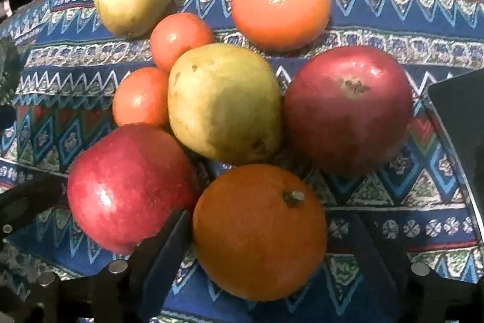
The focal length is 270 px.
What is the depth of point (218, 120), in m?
0.119
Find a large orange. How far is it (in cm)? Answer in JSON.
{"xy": [258, 223], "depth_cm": 9.7}
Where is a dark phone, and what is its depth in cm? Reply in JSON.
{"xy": [473, 117], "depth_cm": 13.9}
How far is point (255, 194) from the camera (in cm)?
10.3
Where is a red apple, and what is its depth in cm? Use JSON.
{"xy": [347, 101], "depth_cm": 11.2}
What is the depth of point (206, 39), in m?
0.158
